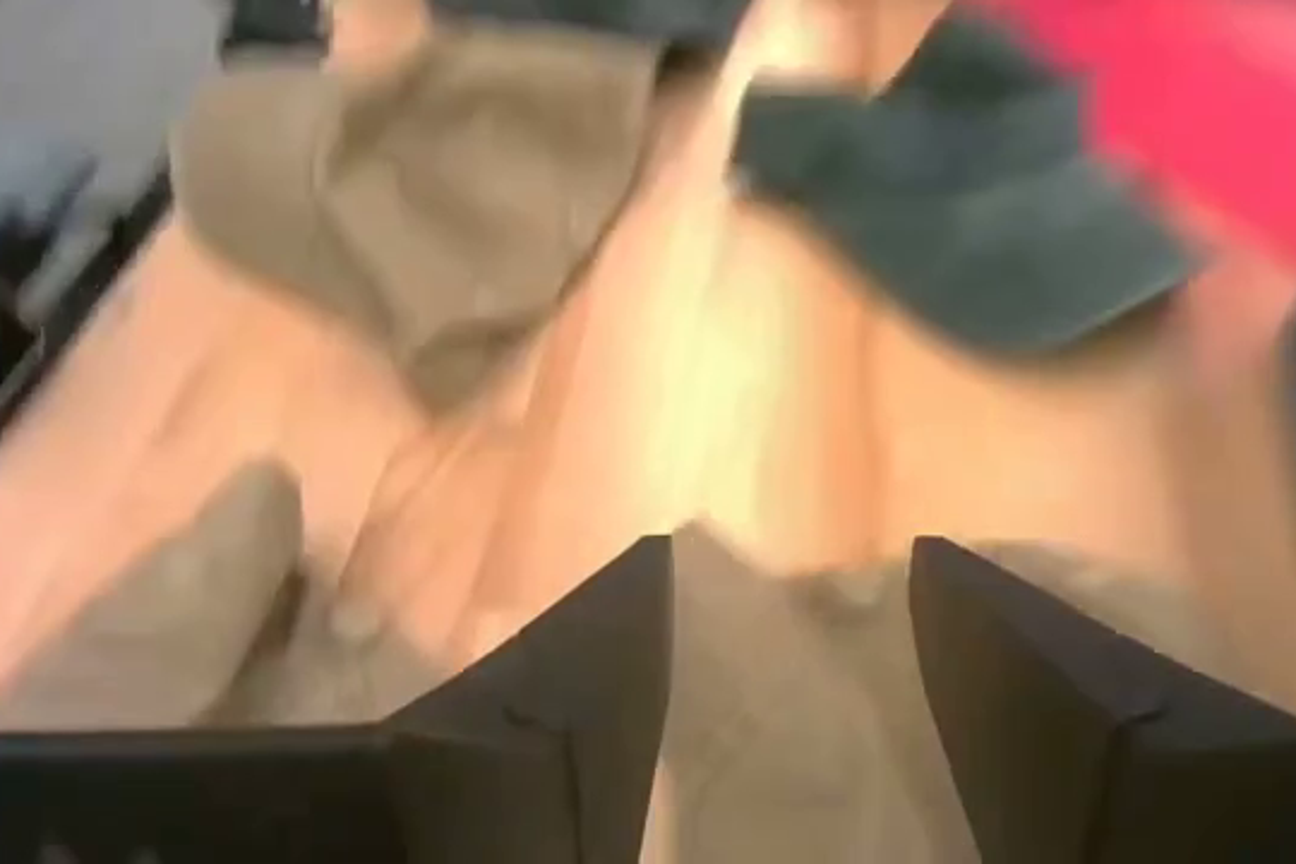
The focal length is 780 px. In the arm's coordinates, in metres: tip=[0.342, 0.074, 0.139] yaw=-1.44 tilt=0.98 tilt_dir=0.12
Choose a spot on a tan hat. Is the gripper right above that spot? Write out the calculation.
Tan hat: pixel (781, 697)
Going straight down, the gripper lands at: (750, 789)
Error right in the image ≈ 0.009 m
Error up in the image ≈ 0.024 m
Image right, in the arm's axes = (cos(yaw), sin(yaw)) = (cos(-1.44), sin(-1.44)) = (0.130, -0.991)
Image up, in the arm's axes = (-sin(yaw), cos(yaw)) = (0.991, 0.130)
Move = error right × image right + error up × image up = 0.009 × (0.130, -0.991) + 0.024 × (0.991, 0.130) = (0.025, -0.006) m
New position = tip + move = (0.342, 0.074) + (0.025, -0.006) = (0.367, 0.068) m
Distance to move = √(0.025² + (-0.006)²) = 0.026 m
Lined up (within 0.02 m)? 0.026 ≥ 0.02, so no
